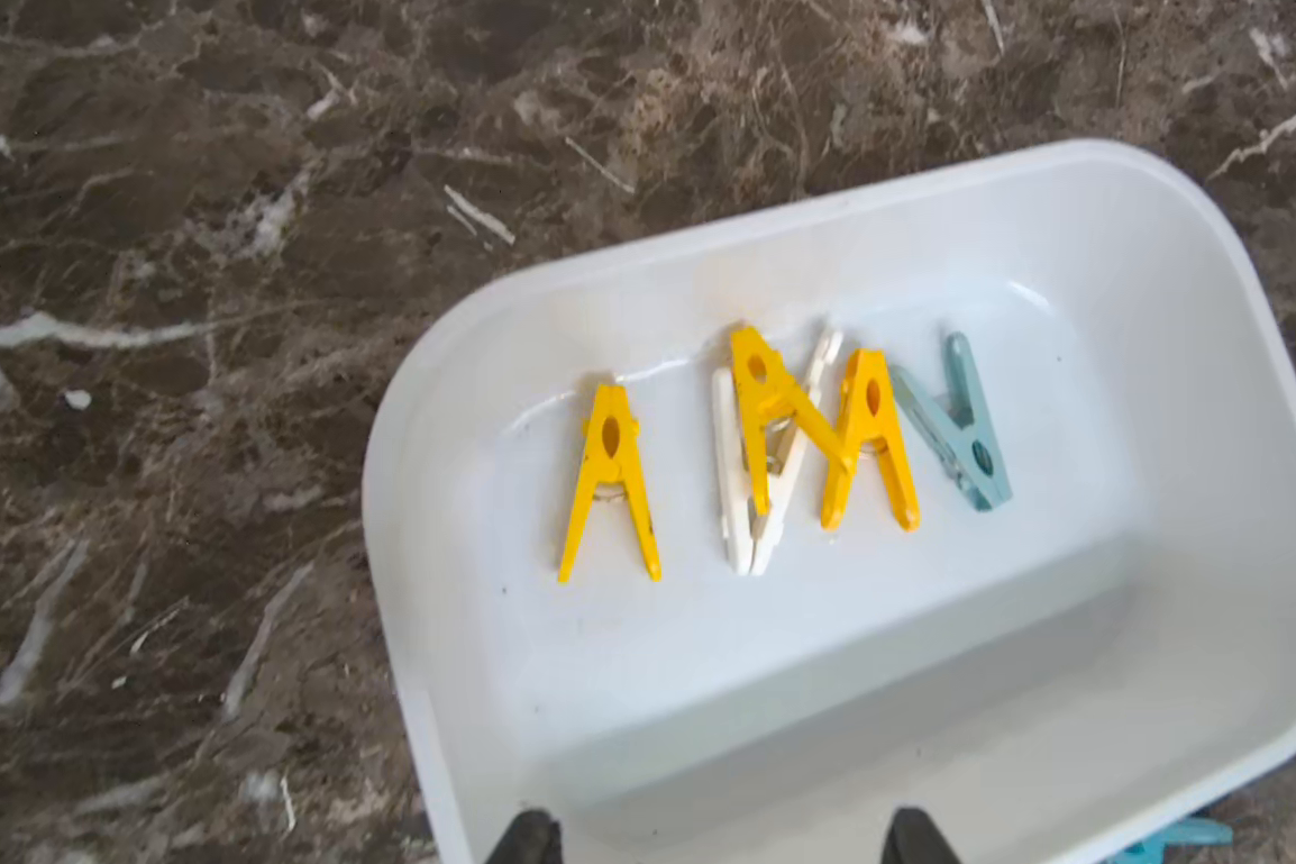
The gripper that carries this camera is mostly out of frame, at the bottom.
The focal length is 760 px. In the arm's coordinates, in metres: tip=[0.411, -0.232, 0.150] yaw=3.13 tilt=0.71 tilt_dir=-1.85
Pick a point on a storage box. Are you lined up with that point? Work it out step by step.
Storage box: pixel (1287, 408)
Spot straight below the gripper: (621, 713)
Error right in the image ≈ 0.178 m
Error up in the image ≈ 0.078 m
Image right, in the arm's axes = (cos(yaw), sin(yaw)) = (cos(3.13), sin(3.13)) = (-1.000, 0.012)
Image up, in the arm's axes = (-sin(yaw), cos(yaw)) = (-0.012, -1.000)
Move = error right × image right + error up × image up = 0.178 × (-1.000, 0.012) + 0.078 × (-0.012, -1.000) = (-0.179, -0.076) m
Target = tip + move = (0.411, -0.232) + (-0.179, -0.076) = (0.232, -0.308) m
Distance to move = √((-0.179)² + (-0.076)²) = 0.194 m
Lined up (within 0.02 m)? 0.194 ≥ 0.02, so no
